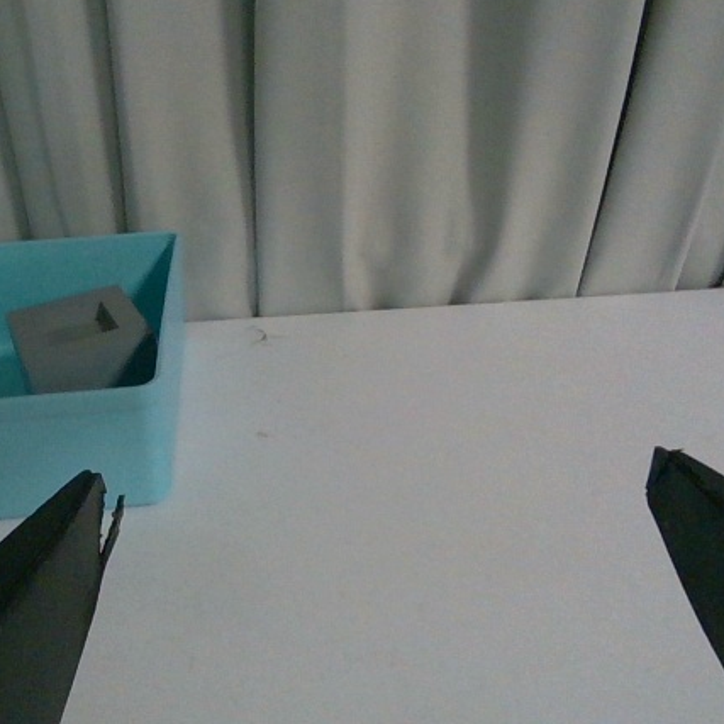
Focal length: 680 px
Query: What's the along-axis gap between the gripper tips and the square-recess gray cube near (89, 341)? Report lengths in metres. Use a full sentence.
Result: For the fingertips to be even with the square-recess gray cube near (89, 341), the arm must advance 0.327 m.
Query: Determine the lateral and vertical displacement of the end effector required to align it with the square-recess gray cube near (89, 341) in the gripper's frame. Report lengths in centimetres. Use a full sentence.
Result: It's 15.4 cm left and 17.7 cm down in the gripper's frame.
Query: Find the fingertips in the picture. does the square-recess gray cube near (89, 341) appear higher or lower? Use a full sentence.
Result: The square-recess gray cube near (89, 341) is higher in the picture.
